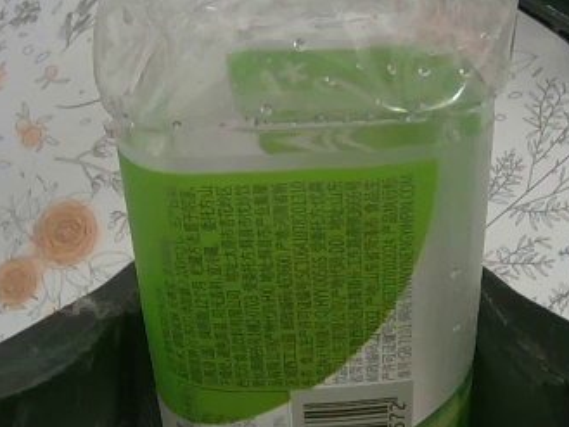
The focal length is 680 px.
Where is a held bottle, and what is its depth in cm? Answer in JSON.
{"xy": [300, 9], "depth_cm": 7.8}
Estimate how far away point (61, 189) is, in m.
0.410
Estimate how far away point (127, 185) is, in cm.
8.9
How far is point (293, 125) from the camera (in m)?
0.078
